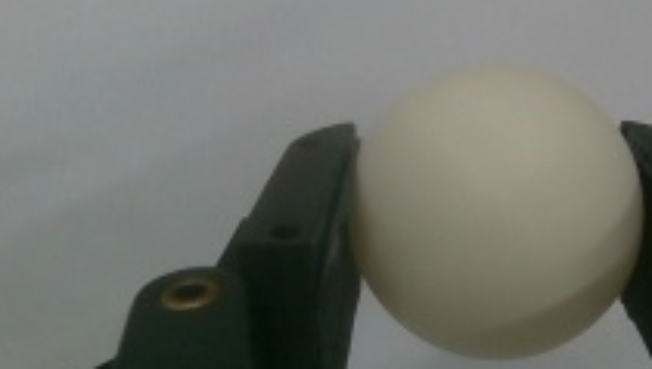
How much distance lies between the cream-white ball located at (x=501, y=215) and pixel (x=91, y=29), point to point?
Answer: 188mm.
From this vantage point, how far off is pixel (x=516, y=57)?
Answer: 224mm.
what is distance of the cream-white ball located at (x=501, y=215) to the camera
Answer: 69mm.
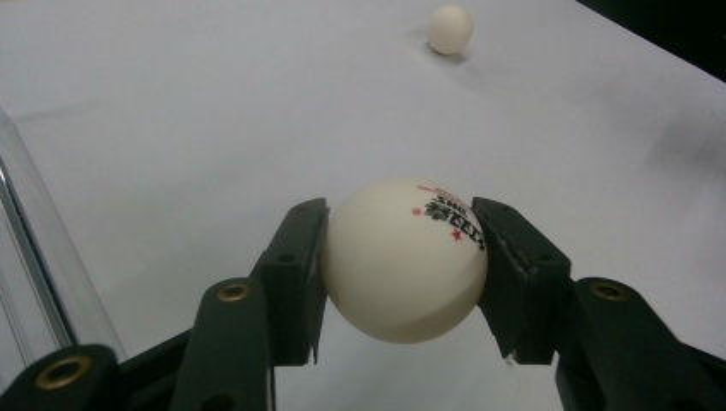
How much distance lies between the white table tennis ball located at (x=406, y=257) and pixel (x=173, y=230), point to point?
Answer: 159mm.
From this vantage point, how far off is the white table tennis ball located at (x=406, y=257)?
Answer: 66mm.
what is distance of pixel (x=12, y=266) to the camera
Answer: 162mm.
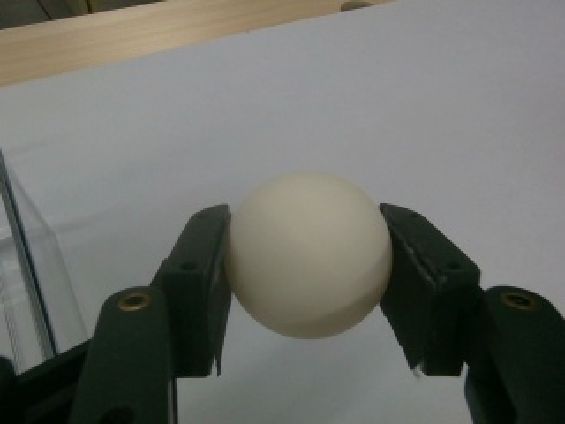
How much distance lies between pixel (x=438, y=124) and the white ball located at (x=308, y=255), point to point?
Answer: 259mm.
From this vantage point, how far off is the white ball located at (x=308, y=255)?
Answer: 70mm.
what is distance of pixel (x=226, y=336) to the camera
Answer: 180mm.
